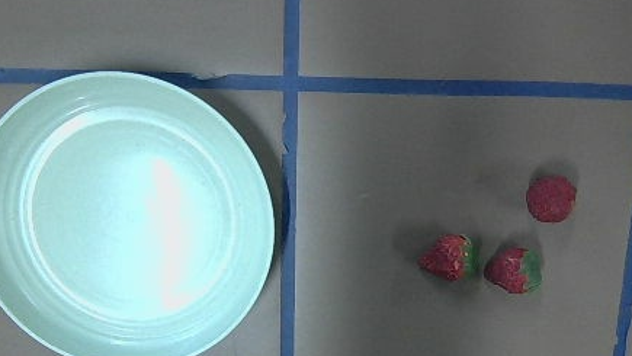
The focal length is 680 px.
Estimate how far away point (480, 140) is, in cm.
44.6
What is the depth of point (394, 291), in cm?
47.1
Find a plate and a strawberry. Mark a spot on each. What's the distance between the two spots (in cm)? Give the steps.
Plate: at (121, 220), depth: about 45.2 cm
Strawberry: at (451, 256), depth: about 43.7 cm
Gap in the image plane: about 21.8 cm
Depth gap = 45.2 - 43.7 = 1.5 cm
Total distance = sqrt(gap in the image plane^2 + depth gap^2) = sqrt(21.8^2 + 1.5^2) = 21.9 cm
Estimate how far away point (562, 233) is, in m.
0.46
